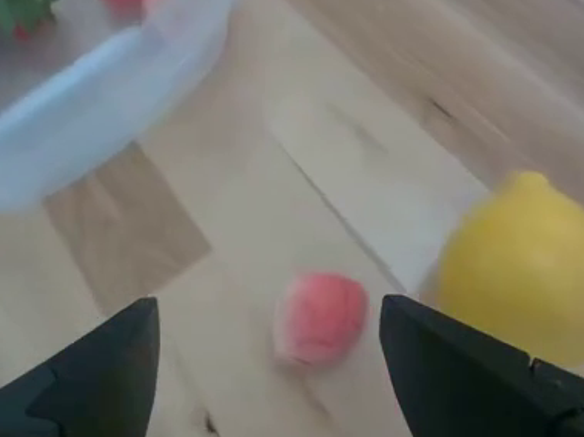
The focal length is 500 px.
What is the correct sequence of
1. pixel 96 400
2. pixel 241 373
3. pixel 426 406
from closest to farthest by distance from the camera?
1. pixel 96 400
2. pixel 426 406
3. pixel 241 373

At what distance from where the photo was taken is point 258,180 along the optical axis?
188mm

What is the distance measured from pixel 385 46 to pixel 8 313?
179 mm

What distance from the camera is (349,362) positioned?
0.527 ft

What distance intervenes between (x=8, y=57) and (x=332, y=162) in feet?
0.525

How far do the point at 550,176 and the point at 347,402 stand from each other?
0.100m

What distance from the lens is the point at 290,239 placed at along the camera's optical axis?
7.01 inches

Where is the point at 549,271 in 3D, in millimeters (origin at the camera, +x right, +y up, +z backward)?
(61, -13, -129)

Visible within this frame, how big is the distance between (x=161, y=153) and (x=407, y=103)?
9.6 centimetres

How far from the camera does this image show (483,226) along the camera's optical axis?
0.141 metres

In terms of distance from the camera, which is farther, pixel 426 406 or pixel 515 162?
pixel 515 162

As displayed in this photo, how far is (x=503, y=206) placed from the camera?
0.142 meters

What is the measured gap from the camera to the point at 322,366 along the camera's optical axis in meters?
0.161

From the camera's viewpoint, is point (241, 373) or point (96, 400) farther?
point (241, 373)

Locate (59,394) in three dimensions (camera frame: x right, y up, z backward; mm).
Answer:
(-30, -23, -60)

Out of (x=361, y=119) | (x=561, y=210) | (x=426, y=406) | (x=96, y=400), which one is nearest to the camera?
(x=96, y=400)

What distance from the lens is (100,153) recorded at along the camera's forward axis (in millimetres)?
186

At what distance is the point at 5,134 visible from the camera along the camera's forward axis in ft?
0.657

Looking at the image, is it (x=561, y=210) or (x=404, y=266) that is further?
(x=404, y=266)

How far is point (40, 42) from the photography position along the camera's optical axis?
222 millimetres

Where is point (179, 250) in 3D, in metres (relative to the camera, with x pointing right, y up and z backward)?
(-0.041, -0.012, -0.180)

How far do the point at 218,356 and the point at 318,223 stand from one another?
57 mm

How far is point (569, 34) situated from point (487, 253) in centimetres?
11.1
